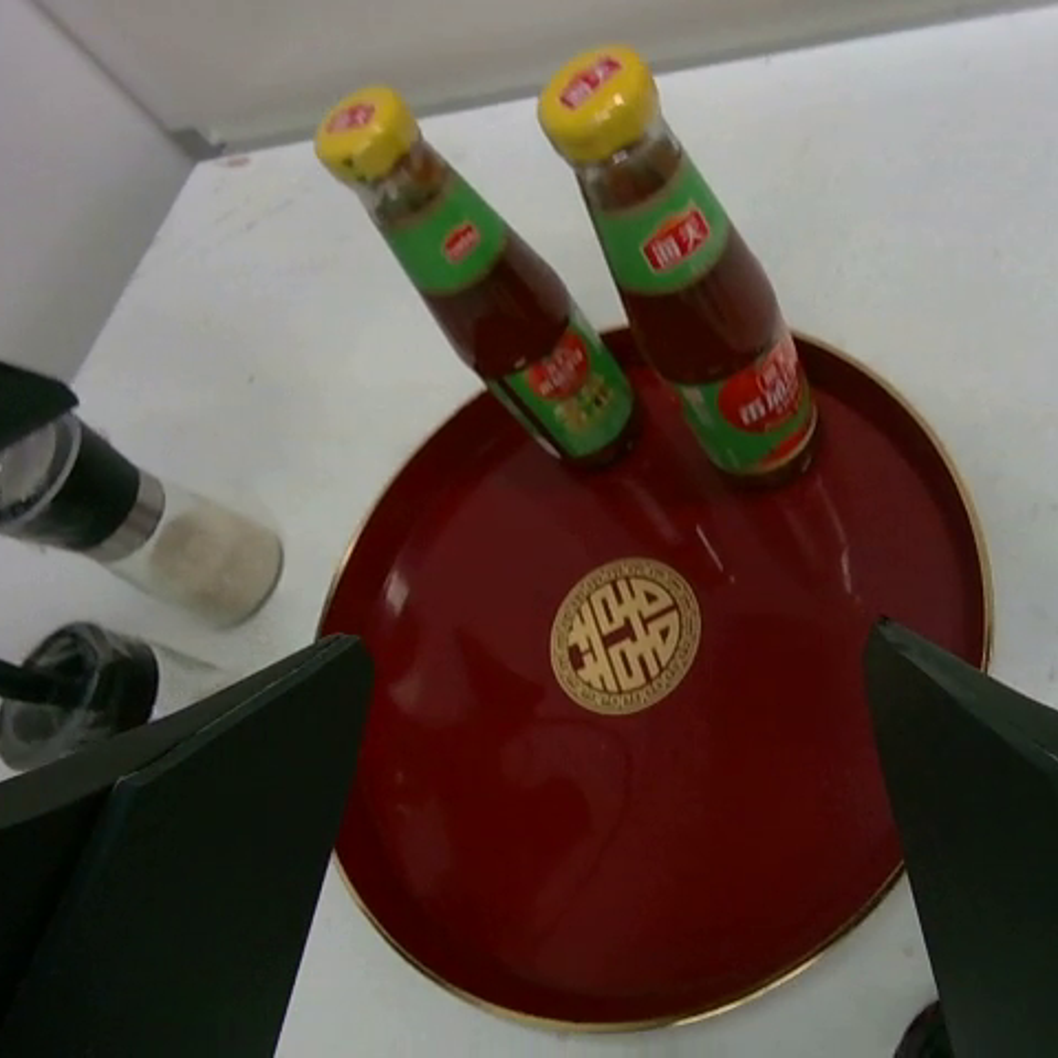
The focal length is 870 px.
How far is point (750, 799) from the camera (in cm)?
32.6
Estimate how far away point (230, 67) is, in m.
0.681
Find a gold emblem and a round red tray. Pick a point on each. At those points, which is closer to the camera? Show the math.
Gold emblem: pixel (627, 629), depth ≈ 37.7 cm
Round red tray: pixel (618, 814), depth ≈ 34.3 cm
Depths: 34.3 < 37.7
Answer: round red tray
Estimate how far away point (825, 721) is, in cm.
32.7
